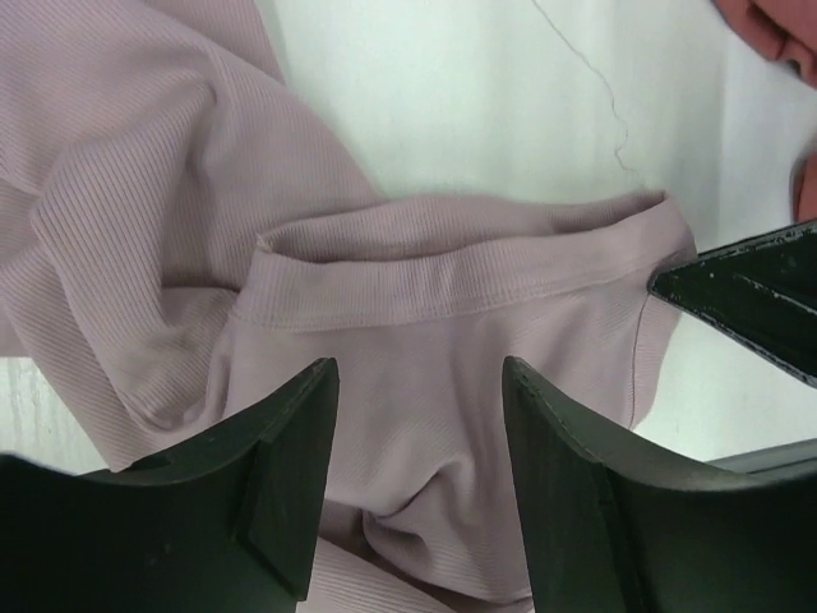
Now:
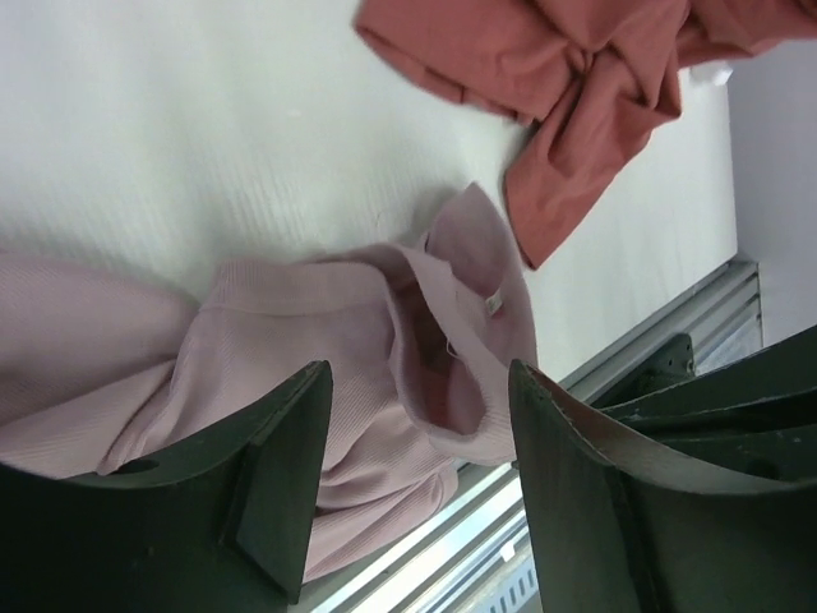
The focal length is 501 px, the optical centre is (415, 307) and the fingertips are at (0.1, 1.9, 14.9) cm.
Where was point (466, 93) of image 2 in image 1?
[788, 44]
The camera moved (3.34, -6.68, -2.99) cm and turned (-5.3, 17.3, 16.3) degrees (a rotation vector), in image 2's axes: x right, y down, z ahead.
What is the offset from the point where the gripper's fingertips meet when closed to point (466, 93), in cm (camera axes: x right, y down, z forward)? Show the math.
Match in image 1: (788, 44)
Lens distortion: small
Corrected for the turn = (788, 44) rotated by (5.3, -17.3, -16.3) degrees = (524, -45)
Disparity in y = -45 - 93 = -138 px
Pixels from centre = -45 - 307 = -352 px
Depth = (focal length × move down - pixels from centre × move ahead) / disparity = (501 × (-6.68) - (-352) × (-2.99)) / (-138) = (-3346.68 - 1052.48) / (-138) = -4399.16 / (-138) = 31.9 cm
Right of the camera = (x - centre x) × depth / focal length = (466 - 415) × 31.9 / 501 = 3.2 cm
Down from the camera = (y - centre y) × depth / focal length = (93 - 307) × 31.9 / 501 = -13.6 cm
From the fingertips = (right, down, depth) - fingertips = (3.2, -13.6, 31.9) - (0.1, 1.9, 14.9) = (3.1, -15.5, 17.0) cm
Between the fingers? no
